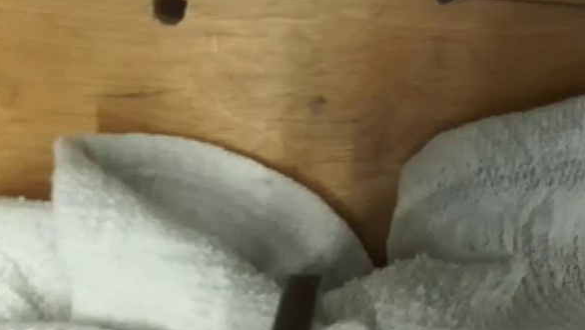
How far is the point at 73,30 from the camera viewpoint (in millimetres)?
218

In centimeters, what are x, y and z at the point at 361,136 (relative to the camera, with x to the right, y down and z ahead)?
(2.0, -0.8, 21.2)

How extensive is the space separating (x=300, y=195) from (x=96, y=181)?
5.6cm

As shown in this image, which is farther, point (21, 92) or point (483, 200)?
point (21, 92)

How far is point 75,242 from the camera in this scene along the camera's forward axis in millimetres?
202

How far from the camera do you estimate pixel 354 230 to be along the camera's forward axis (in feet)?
0.721

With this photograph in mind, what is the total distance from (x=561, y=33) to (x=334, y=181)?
77mm

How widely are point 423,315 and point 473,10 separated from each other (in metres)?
0.084

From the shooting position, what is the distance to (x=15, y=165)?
23.2cm

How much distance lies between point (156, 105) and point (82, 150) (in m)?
0.024

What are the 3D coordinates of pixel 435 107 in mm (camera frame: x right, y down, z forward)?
(41, -16, 206)

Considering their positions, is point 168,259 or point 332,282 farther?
point 332,282

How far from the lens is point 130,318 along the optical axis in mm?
205

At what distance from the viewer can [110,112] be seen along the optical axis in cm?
22.2

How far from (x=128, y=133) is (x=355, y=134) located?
2.62 inches

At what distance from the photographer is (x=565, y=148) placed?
194 millimetres

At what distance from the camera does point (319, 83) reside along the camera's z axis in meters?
0.210

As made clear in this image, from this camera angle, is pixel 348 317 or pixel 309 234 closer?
pixel 348 317

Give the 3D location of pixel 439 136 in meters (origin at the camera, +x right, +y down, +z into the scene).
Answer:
(0.042, -0.008, 0.204)

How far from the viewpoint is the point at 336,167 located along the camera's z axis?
21.6cm

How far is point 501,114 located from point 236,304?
9.0 centimetres
